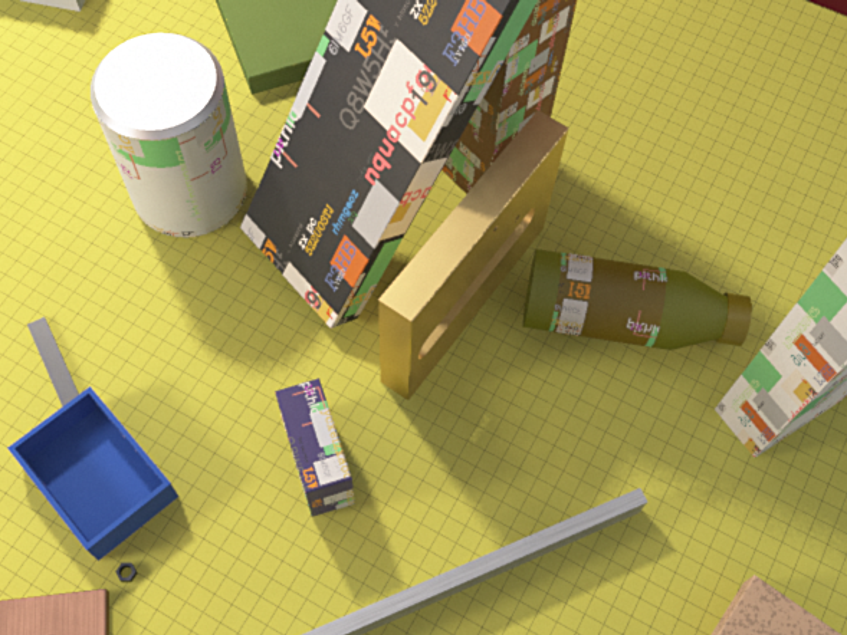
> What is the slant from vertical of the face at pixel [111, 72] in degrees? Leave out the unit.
90
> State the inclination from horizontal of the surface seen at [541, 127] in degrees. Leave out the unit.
0
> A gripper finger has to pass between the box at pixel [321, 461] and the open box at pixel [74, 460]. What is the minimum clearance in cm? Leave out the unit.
7
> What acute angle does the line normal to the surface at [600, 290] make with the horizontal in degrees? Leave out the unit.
72
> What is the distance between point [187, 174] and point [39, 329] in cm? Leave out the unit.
13
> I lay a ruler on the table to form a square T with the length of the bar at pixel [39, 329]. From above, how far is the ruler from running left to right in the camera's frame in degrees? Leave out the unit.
32
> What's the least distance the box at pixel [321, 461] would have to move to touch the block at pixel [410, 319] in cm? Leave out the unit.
4
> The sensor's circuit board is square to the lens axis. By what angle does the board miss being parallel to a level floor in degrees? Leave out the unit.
27
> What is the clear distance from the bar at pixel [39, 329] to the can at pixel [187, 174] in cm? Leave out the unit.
9
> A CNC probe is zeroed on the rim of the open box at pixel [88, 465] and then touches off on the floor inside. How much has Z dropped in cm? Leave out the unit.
2
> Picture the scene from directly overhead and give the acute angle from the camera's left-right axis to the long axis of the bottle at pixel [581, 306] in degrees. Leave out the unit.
9
